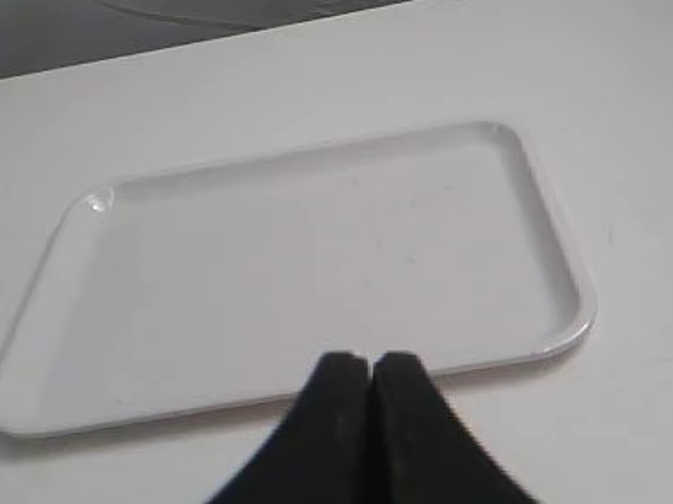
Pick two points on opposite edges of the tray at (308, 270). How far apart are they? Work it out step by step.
Physical span ≈ 27.3 cm
Edges: (15, 318), (562, 231)
Span in pixels = √((562 - 15)² + (318 - 231)²) = 554 px
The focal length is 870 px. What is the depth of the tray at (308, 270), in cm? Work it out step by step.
Distance from the camera = focal length · physical span / span in pixels = 870 · 27.3 / 554 = 42.9 cm
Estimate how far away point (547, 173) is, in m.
0.479
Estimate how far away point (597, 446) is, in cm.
32.5
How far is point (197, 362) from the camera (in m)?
0.397
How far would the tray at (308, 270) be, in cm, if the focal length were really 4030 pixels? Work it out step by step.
Distance from the camera = focal length · physical span / span in pixels = 4030 · 27.3 / 554 = 198.6 cm
